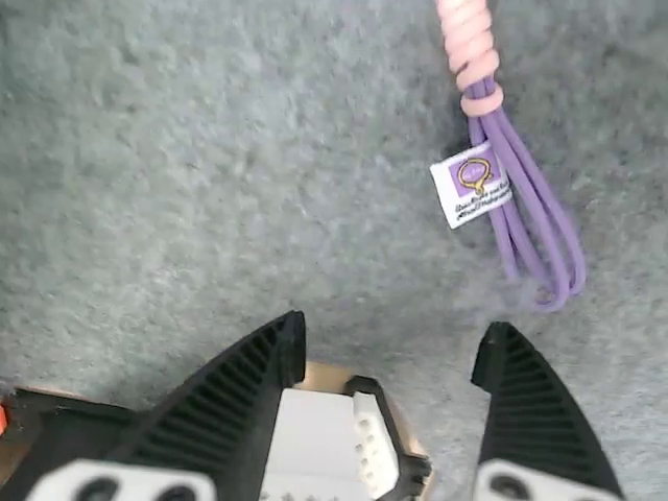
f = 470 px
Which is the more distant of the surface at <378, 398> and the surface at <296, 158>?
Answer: The surface at <378, 398> is the more distant one.
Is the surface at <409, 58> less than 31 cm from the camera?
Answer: yes
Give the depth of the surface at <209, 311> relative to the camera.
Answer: The camera is 22.5 cm from the surface at <209, 311>.
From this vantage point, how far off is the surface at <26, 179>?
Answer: Depth: 20.1 cm.
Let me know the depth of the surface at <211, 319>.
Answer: The surface at <211, 319> sits about 22.7 cm away.
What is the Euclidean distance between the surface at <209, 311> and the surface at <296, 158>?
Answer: They're about 8.7 cm apart.
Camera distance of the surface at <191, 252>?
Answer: That's 21.2 cm.
